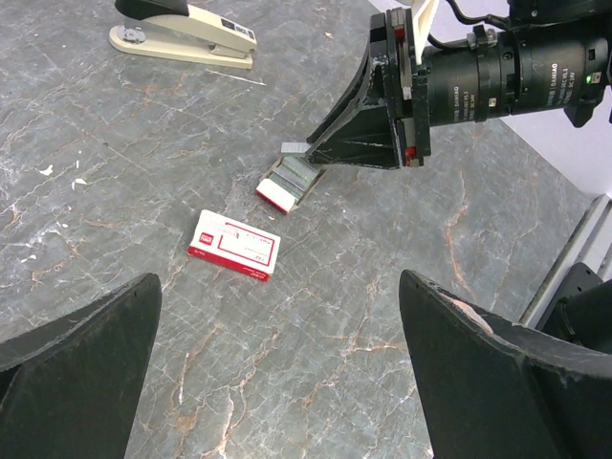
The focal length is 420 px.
the stapler at <222, 45> horizontal offset from tool tip - 6.3 cm to the left.
forward gap from the fingertips along the gripper's axis to the stapler at <222, 45> - 36.1 cm.
